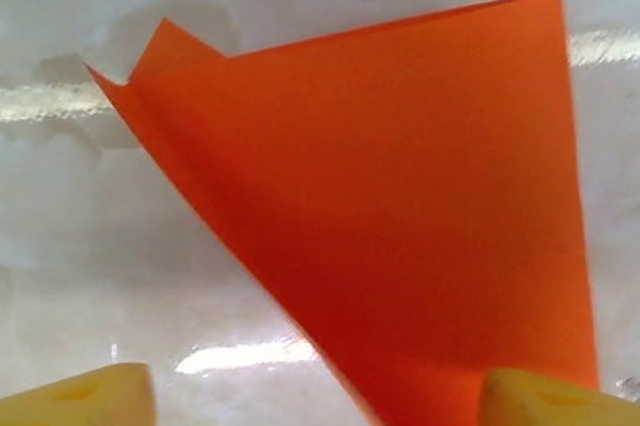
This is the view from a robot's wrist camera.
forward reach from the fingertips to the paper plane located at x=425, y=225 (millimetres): 30
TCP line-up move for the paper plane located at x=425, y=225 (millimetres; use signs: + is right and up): [22, 15]
